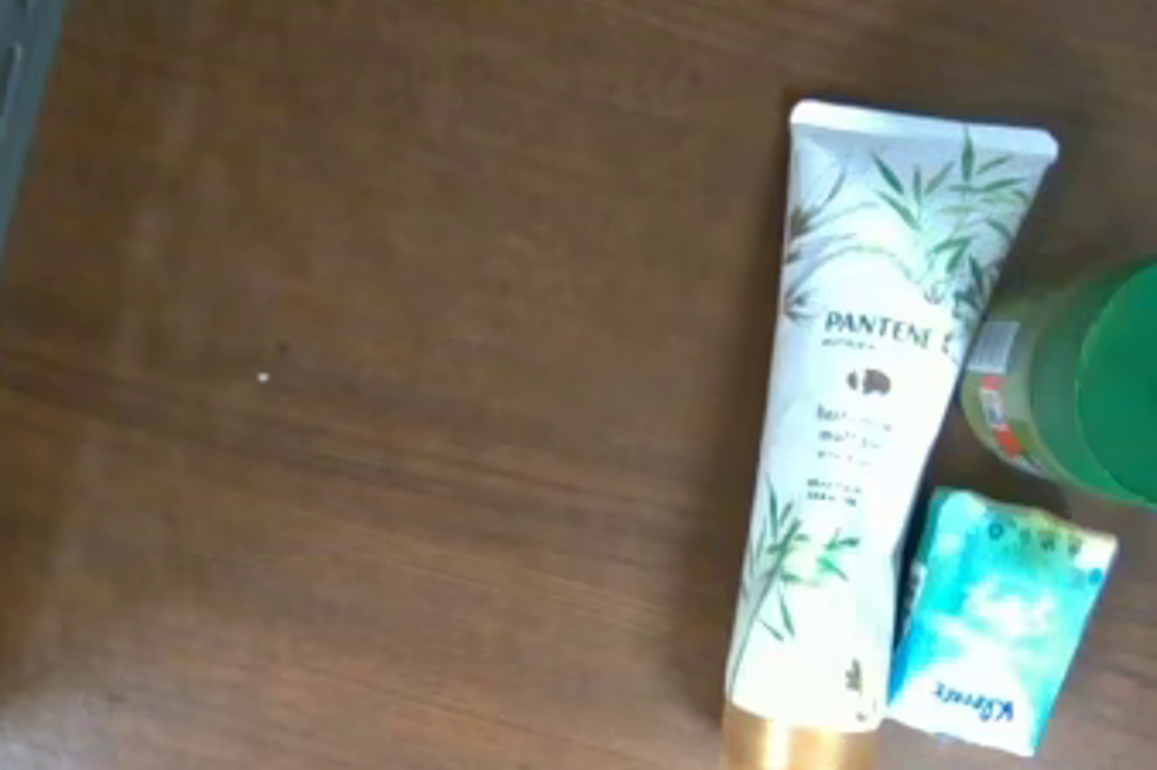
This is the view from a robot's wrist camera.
If the camera turned away from the green-lidded jar located at (1151, 391) by mistake, from which edge of the view would the green-lidded jar located at (1151, 391) leave, right or left? right
If I nudge the green-lidded jar located at (1151, 391) away from the tube located at (915, 186), which way does it travel in the photo, left or right? right
With y measured downward from the top of the image, whose center has the higher y number, the tube located at (915, 186) or the green-lidded jar located at (1151, 391)? the green-lidded jar
